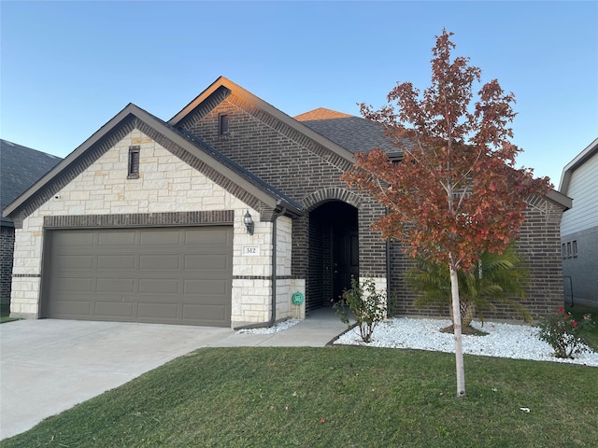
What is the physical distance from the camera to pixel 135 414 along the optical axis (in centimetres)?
445

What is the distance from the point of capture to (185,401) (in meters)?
4.77

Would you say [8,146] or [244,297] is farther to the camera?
[8,146]

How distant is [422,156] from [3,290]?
1570 centimetres

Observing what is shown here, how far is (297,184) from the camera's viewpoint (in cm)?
1152

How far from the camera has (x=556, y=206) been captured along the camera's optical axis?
9.98 m

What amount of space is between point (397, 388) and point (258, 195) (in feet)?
19.0

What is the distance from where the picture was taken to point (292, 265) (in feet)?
36.0

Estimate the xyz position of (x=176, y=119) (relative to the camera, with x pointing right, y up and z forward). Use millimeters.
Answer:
(-3910, 3345, 12797)

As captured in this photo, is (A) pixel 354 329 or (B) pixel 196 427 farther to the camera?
(A) pixel 354 329

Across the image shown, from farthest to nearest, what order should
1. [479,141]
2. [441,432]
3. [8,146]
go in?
1. [8,146]
2. [479,141]
3. [441,432]

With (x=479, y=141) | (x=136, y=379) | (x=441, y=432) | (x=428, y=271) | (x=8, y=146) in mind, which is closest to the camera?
(x=441, y=432)

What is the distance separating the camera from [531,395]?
15.2 feet

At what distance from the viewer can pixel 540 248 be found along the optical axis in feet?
32.8

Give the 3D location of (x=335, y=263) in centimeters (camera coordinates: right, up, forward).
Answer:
(129, -138, 1401)

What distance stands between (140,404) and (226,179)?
240 inches

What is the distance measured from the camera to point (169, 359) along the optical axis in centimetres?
670

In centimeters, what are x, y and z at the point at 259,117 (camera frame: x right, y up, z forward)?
(-120, 324, 1220)

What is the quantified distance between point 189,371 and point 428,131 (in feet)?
15.4

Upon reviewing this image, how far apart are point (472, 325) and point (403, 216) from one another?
597 centimetres

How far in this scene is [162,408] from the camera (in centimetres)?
461

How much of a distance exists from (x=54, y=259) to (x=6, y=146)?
1088cm

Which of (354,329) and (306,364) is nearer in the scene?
(306,364)
